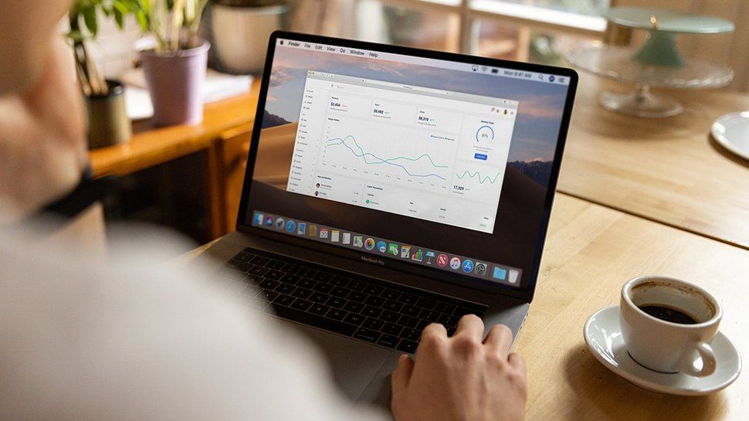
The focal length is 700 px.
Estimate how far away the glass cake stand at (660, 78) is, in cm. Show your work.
Edge pixels: (566, 55), (728, 83)
Real span ≈ 37.5 cm
Span in pixels = sqrt((728 - 566)^2 + (83 - 55)^2) = 164 px
Distance = focal length * real span / span in pixels = 700 * 37.5 / 164 = 160.1 cm
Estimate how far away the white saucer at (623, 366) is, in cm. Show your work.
Edge pixels: (583, 334), (740, 374)
Real span ≈ 17.9 cm
Span in pixels = sqrt((740 - 583)^2 + (374 - 334)^2) = 162 px
Distance = focal length * real span / span in pixels = 700 * 17.9 / 162 = 77.3 cm
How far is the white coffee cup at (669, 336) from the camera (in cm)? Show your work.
Edge pixels: (619, 316), (722, 316)
Real span ≈ 11.2 cm
Span in pixels = 722 - 619 = 103 px
Distance = focal length * real span / span in pixels = 700 * 11.2 / 103 = 76.1 cm
